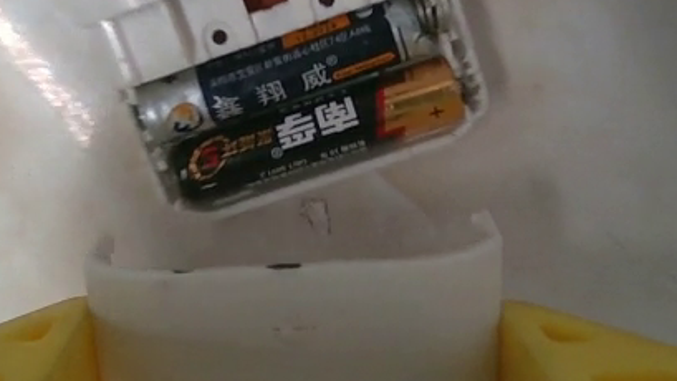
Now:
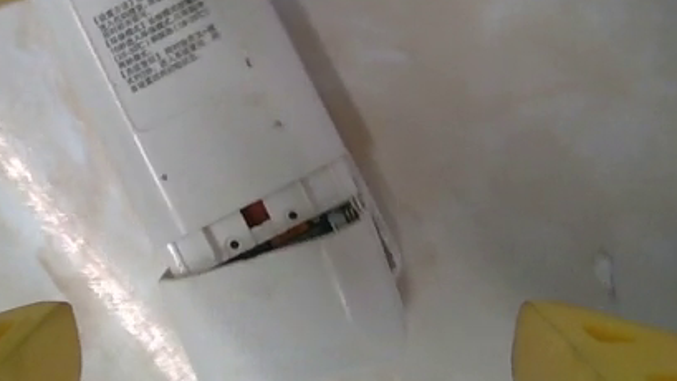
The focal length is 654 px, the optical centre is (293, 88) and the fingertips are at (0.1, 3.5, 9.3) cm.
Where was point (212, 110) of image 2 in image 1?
out of view
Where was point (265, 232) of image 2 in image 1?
[275, 24]
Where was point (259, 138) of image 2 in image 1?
out of view
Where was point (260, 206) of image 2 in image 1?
out of view
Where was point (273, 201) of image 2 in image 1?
out of view
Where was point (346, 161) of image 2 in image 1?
out of view
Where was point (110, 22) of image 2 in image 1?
out of view
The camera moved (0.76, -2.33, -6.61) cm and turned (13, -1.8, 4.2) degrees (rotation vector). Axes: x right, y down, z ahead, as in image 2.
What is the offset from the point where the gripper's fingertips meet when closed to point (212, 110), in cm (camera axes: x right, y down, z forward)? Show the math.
Same point in image 1: out of view, so can't triangulate
Depth ≈ 15.4 cm
Right of the camera = (x − centre x) × depth / focal length = (212 − 293) × 15.4 / 654 = -1.9 cm
Down from the camera = (y − centre y) × depth / focal length = (110 − 88) × 15.4 / 654 = 0.5 cm
Offset = (right, down, depth) − fingertips = (-1.9, 0.5, 15.4) − (0.1, 3.5, 9.3) = (-2.0, -3.0, 6.1) cm
If I closed now, would that point be between the fingertips? no
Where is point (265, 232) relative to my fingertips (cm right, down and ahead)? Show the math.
Same point in image 1: (275, 24)
Lens distortion: small
With the camera's turn undone = (275, 24) rotated by (-13, 1.8, -4.2) degrees = (296, 174)
Shift in y = 174 − 232 = -58 px
Pixels from centre = 174 − 88 = 86 px
Depth = (focal length × move down − pixels from centre × move ahead) / shift = (654 × (-2.33) − 86 × (-6.61)) / (-58) = (-1523.82 − (-568.46)) / (-58) = -955.36 / (-58) = 16.5 cm
Right of the camera = (x − centre x) × depth / focal length = (265 − 293) × 16.5 / 654 = -0.7 cm
Down from the camera = (y − centre y) × depth / focal length = (232 − 88) × 16.5 / 654 = 3.6 cm
Offset = (right, down, depth) − fingertips = (-0.7, 3.6, 16.5) − (0.1, 3.5, 9.3) = (-0.8, 0.1, 7.2) cm
If I closed now, would that point be between the fingertips? no
